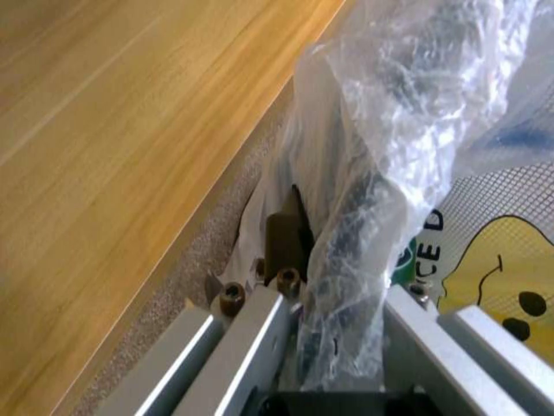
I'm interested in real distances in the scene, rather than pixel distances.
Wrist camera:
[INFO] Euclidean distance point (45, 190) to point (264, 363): 22.6 centimetres
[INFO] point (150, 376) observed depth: 6.9 centimetres
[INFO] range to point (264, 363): 8.3 centimetres
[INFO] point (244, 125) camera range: 27.8 centimetres
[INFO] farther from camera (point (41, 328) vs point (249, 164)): point (249, 164)
